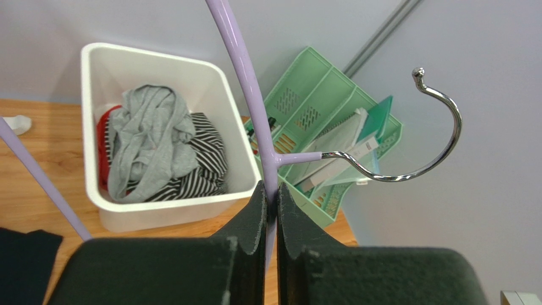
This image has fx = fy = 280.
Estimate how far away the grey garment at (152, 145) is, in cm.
51.2
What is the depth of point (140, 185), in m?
0.446
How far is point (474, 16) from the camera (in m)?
0.589
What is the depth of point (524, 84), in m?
0.525
